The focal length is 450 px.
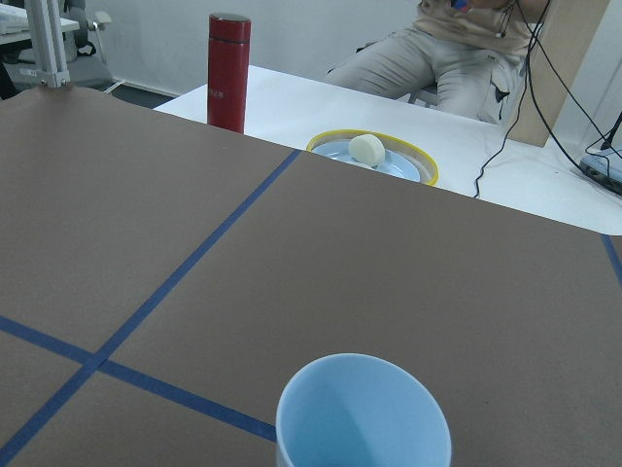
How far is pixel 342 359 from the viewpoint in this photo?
0.741 ft

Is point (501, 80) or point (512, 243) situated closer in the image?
point (512, 243)

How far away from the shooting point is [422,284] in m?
0.42

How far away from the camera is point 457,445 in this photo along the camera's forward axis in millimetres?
290

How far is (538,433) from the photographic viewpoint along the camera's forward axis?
305 millimetres

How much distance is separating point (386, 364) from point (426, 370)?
0.13 meters

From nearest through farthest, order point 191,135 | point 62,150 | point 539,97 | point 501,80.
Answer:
point 62,150, point 191,135, point 539,97, point 501,80

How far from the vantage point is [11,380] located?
11.12 inches

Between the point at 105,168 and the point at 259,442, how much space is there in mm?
372

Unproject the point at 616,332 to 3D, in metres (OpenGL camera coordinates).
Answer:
(0.274, -0.087, -0.402)

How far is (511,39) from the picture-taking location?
1351mm

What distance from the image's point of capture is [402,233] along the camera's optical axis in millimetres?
490

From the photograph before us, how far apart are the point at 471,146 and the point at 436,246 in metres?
0.63

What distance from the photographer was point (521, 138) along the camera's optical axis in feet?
3.58

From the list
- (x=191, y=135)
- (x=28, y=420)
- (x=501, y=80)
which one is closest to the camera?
(x=28, y=420)

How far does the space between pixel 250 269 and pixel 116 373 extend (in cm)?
14.2

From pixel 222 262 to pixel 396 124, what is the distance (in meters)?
0.78

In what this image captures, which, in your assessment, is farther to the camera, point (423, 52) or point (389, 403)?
point (423, 52)

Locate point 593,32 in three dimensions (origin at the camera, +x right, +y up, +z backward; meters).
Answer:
(0.591, 0.424, -0.938)

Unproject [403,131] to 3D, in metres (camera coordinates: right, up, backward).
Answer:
(0.214, 0.238, -1.038)

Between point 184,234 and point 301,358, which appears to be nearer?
point 301,358

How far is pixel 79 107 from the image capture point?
63.7 cm

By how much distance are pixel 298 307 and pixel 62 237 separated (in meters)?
0.22
